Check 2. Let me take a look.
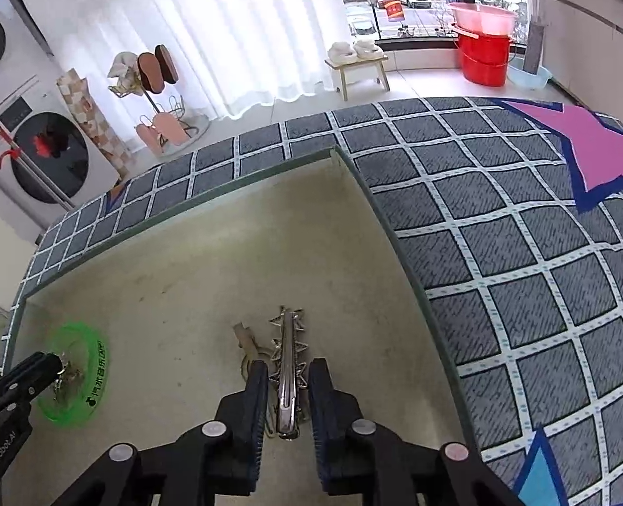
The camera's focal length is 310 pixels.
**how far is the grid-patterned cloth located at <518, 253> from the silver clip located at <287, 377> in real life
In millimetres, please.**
They're about 135 mm apart.

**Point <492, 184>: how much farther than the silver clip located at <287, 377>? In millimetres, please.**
The gap is 51 mm.

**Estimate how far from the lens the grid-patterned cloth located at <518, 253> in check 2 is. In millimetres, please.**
Maybe 138 mm.

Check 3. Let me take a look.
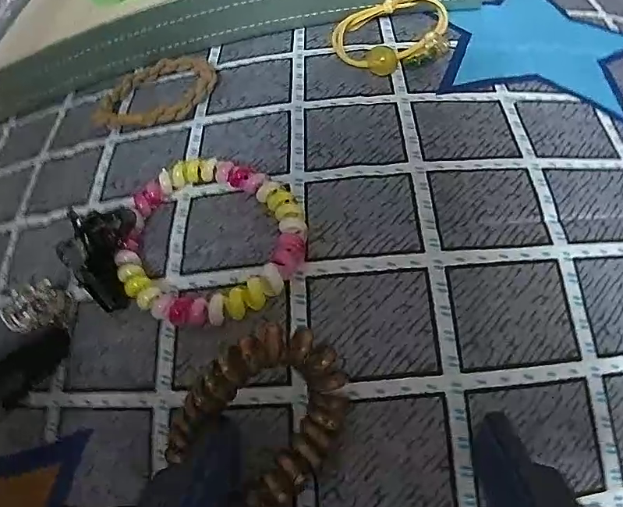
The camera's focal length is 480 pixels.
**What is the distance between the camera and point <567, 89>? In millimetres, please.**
Roughly 181 mm from the viewpoint.

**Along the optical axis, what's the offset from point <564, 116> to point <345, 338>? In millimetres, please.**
Depth difference is -35 mm.

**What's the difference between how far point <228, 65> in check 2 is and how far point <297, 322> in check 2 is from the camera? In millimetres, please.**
About 1230 mm.

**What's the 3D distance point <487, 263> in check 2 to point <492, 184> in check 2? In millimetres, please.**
Somewhere around 63 mm.

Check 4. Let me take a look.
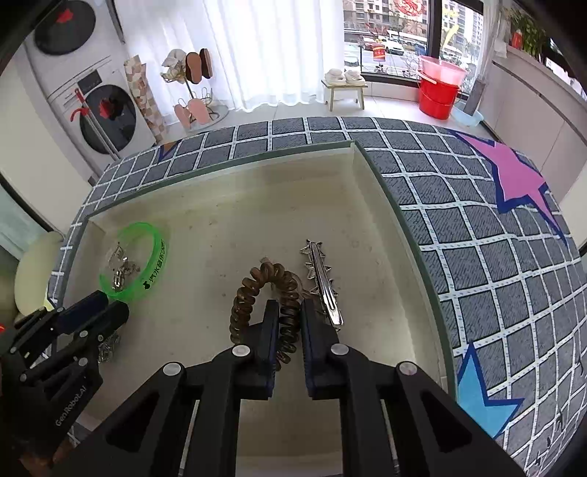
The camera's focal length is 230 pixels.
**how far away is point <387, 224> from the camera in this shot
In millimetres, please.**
It's about 136 mm away.

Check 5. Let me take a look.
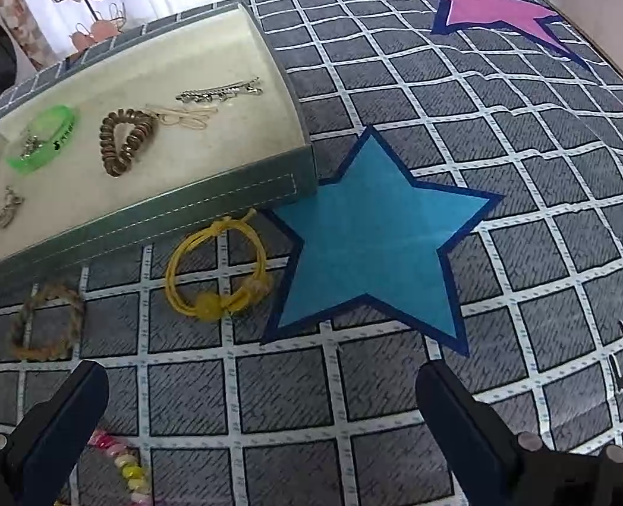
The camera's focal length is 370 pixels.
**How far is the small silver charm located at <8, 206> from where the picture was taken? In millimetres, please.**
Around 213 mm.

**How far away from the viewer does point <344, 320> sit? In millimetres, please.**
Its depth is about 154 mm.

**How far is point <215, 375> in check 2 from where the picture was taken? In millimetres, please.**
Somewhere near 134 mm.

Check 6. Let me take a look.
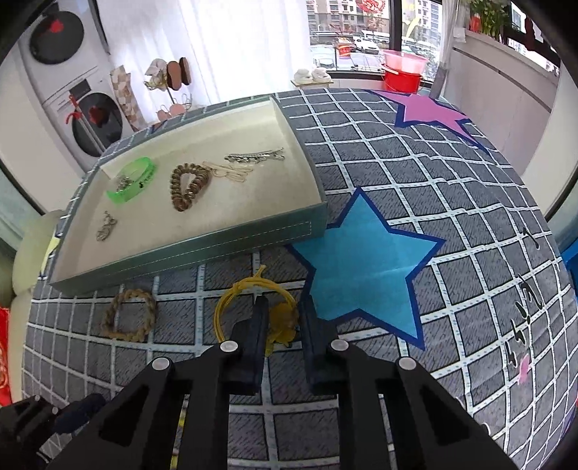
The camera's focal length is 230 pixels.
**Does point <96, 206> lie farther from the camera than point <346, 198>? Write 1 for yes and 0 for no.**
1

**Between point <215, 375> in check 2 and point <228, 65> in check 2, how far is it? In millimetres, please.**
About 1677 mm, straight-line.

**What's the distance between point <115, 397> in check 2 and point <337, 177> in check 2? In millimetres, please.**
Around 182 mm, point to point.

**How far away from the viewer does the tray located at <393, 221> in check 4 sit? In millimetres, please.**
127 mm or so.

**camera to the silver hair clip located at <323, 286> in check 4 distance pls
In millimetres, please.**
It's about 132 mm away.

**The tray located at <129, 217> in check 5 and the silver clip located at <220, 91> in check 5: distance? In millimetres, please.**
128 mm

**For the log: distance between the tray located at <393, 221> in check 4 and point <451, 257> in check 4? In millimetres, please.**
Roughly 63 mm.

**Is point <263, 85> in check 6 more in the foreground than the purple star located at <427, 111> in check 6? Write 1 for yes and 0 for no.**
0

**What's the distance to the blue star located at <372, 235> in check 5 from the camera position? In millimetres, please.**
The blue star located at <372, 235> in check 5 sits about 173 mm away.

